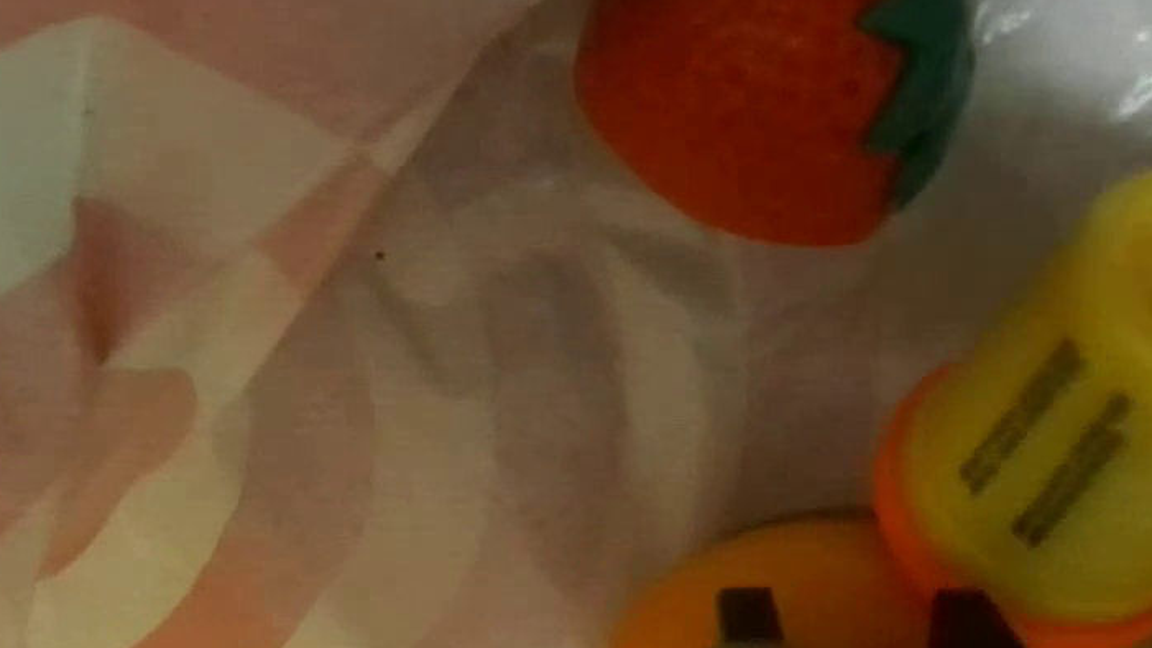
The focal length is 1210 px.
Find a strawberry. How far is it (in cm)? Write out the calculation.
Pixel: (732, 86)
Opposite edges: (574, 75), (972, 75)
Span in pixels = 972 − 574 = 398 px
Physical span ≈ 5.1 cm
Distance = focal length × physical span ÷ span in pixels = 1210 × 5.1 ÷ 398 = 15.5 cm
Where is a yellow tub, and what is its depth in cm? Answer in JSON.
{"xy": [1126, 380], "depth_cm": 13.2}
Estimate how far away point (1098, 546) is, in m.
0.143
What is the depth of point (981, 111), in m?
0.176
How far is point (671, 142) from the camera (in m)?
0.155
